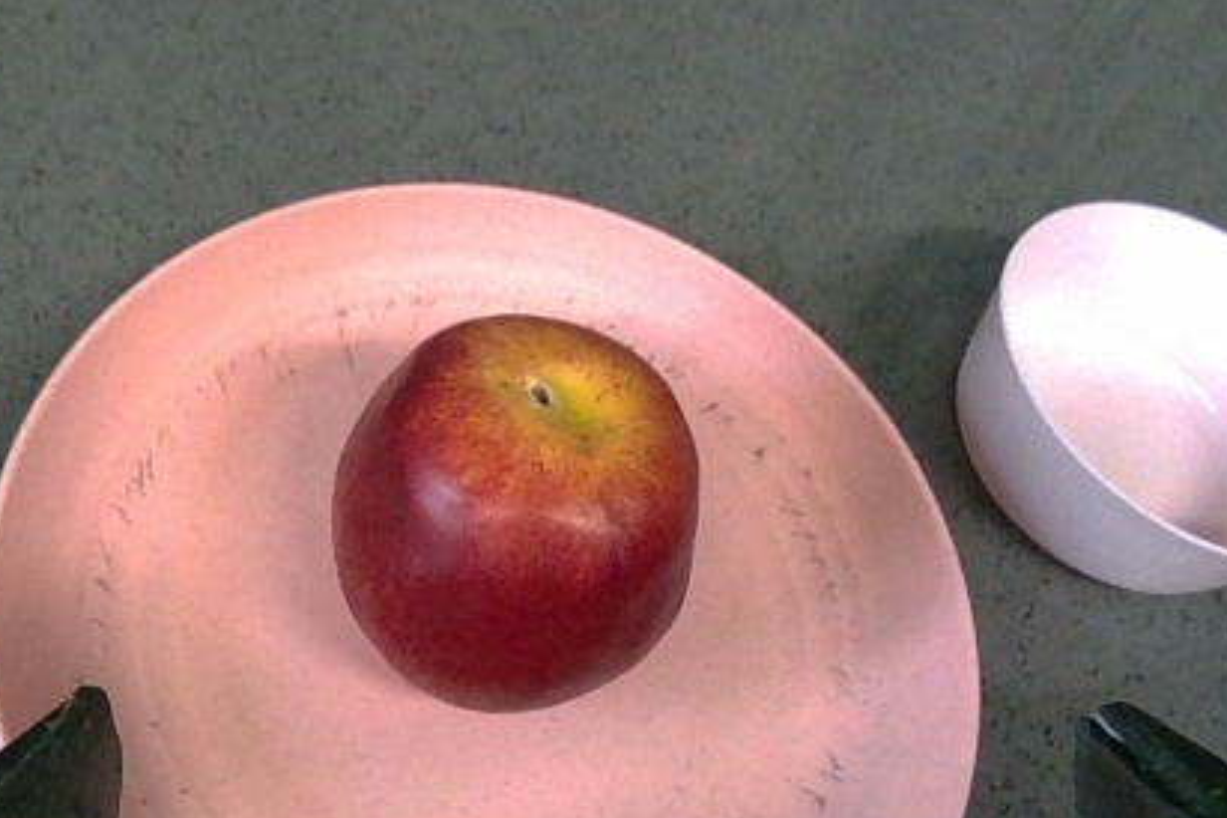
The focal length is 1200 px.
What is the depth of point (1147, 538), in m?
0.29
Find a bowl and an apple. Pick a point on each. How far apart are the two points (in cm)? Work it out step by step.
Bowl: at (1174, 413), depth ≈ 36.1 cm
Apple: at (517, 479), depth ≈ 22.5 cm
Gap in the image plane ≈ 20.6 cm
Depth gap = 36.1 − 22.5 = 13.6 cm
Total distance = √(gap in the image plane² + depth gap²) = √(20.6² + 13.6²) = 24.7 cm
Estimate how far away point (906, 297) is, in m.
0.37
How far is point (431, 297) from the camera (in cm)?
32.5
